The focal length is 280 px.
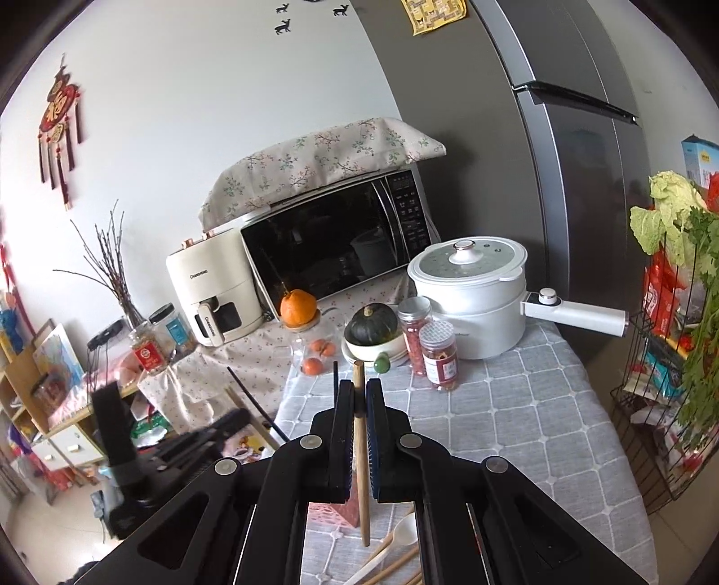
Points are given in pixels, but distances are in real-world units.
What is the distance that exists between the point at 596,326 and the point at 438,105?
0.71m

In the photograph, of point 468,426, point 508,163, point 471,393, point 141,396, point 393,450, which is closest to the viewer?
point 393,450

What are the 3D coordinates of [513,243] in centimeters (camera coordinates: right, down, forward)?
(30.1, -14.6, 47.7)

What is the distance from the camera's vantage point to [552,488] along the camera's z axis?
0.793 feet

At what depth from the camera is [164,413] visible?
27.33 inches

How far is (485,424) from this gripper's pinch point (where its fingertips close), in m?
0.34

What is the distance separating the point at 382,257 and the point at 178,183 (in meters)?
0.75

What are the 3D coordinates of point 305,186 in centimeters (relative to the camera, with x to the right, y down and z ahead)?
(-12.3, -28.9, 55.6)

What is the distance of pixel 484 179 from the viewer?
621mm

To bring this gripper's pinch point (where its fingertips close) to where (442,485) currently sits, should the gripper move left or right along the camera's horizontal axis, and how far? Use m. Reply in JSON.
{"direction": "right", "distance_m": 0.019}

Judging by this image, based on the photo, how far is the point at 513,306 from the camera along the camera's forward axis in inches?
17.03

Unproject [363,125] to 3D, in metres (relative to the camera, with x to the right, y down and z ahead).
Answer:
(0.005, -0.445, 0.535)

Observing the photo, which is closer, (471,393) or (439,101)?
(471,393)

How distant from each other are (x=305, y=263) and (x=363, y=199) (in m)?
0.21

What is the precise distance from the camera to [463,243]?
0.48 m

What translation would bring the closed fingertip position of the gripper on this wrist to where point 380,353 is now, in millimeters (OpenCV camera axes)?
(35, 33, 391)

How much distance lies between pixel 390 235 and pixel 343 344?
0.976 feet

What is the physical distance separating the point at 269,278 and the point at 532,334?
0.60m

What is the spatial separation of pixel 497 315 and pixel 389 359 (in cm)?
21.0

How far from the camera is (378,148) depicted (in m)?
0.56

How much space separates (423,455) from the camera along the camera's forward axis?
0.229 feet

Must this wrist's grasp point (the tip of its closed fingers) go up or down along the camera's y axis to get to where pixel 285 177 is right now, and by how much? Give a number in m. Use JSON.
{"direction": "up", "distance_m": 0.340}

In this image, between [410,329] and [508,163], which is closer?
[410,329]

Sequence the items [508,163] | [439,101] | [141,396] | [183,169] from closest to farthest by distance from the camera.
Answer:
[508,163]
[439,101]
[183,169]
[141,396]

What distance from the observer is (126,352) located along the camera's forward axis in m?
0.78

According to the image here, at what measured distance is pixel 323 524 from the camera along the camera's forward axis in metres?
0.31
